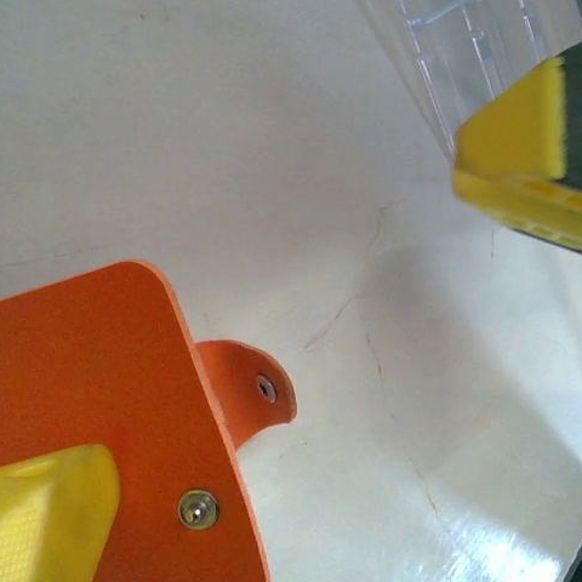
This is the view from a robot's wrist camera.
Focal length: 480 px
what's the in-plane offset to the orange cover at 79,376 from the tool tip's line
Left: 2 inches; up: 1 inch.

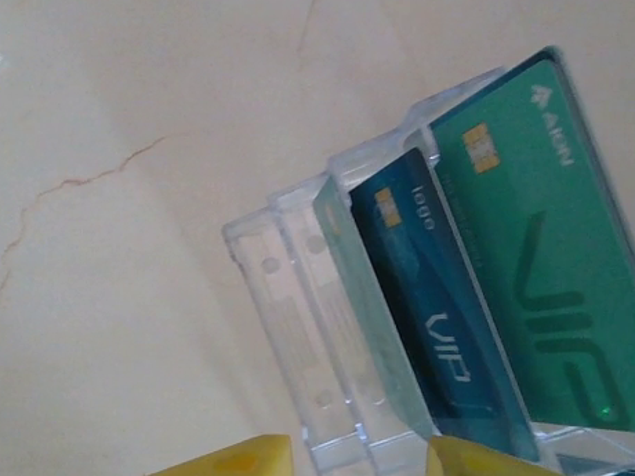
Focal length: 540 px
what's the in-plane offset to the teal-green card at 562,282 from the tool tip's line
Right: 2 inches; up: 0 inches.

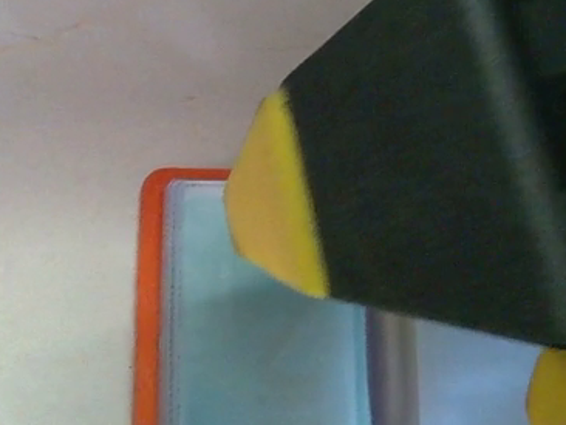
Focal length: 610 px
what's the in-plane offset to the wallet at 259,404 from the tool tip's line
Right: 0 inches; down: 3 inches.

